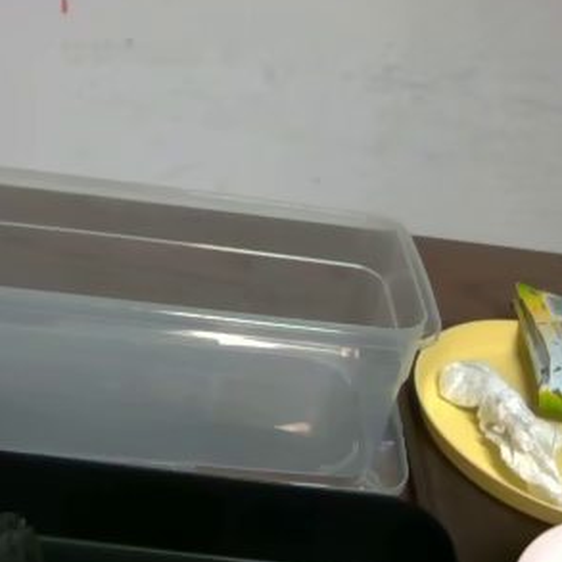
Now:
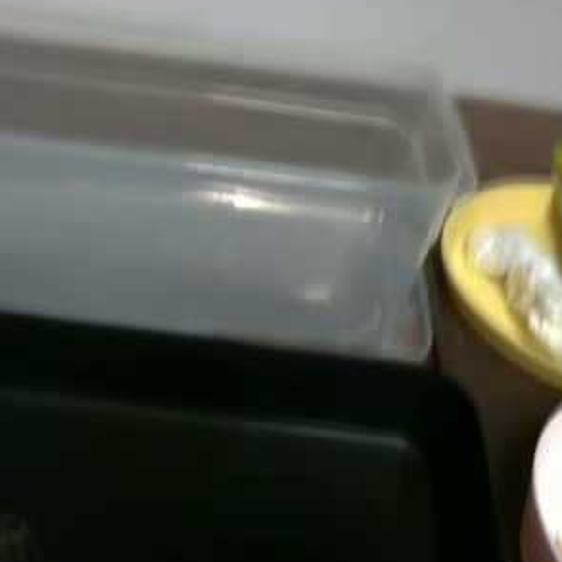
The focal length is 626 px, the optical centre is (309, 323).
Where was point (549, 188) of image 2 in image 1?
[514, 322]
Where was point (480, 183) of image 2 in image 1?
[444, 326]
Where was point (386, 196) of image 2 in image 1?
[360, 338]
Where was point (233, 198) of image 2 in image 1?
[216, 343]
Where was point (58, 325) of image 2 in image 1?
[46, 464]
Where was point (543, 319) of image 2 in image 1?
[514, 449]
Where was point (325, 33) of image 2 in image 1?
[302, 184]
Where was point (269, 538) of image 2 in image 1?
out of view
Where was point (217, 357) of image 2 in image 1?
[200, 494]
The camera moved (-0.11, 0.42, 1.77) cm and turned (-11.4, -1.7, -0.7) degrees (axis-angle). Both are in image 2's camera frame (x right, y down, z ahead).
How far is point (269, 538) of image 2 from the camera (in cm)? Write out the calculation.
Match in image 1: out of view, so can't triangulate
Depth by eye ≈ 24.0 cm
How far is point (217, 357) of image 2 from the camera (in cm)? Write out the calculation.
Match in image 1: (200, 494)
Lens distortion: small
Corrected for the turn = (200, 494) rotated by (11.4, 1.7, 0.7) degrees = (221, 364)
Disparity in y = 364 - 357 = 7 px, too small to triangulate
Depth by eye ≈ 26.0 cm
